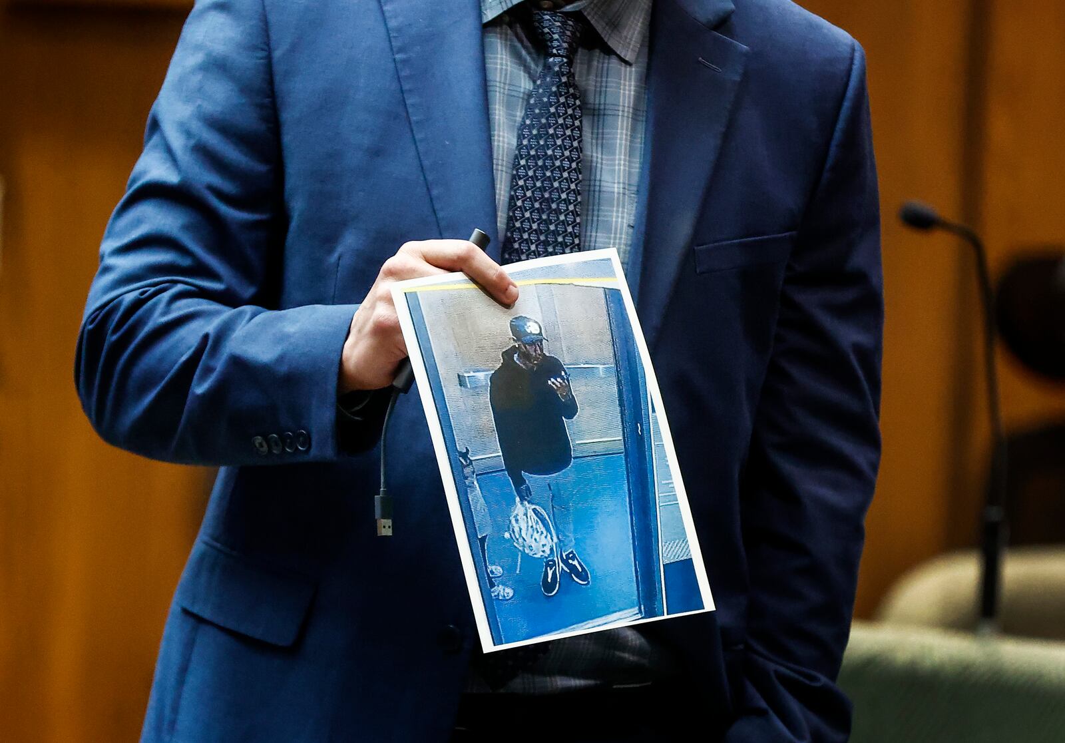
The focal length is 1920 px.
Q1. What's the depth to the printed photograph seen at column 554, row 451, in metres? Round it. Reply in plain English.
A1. Measured from the camera, the printed photograph seen at column 554, row 451 is 1.2 m away.

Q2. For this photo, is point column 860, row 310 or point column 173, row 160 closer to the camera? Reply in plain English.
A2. Depth-wise, of point column 860, row 310 and point column 173, row 160, the nearer is point column 173, row 160.

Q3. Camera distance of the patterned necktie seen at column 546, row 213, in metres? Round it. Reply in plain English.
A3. As far as I can tell, the patterned necktie seen at column 546, row 213 is 1.4 m from the camera.

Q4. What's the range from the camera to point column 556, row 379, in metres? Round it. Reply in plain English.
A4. In this image, the depth of point column 556, row 379 is roughly 1.2 m.

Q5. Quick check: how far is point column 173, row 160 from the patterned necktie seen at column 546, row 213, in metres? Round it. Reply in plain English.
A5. The distance from point column 173, row 160 to the patterned necktie seen at column 546, row 213 is 0.3 m.

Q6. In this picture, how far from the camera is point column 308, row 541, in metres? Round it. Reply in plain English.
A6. Point column 308, row 541 is at a depth of 1.3 m.

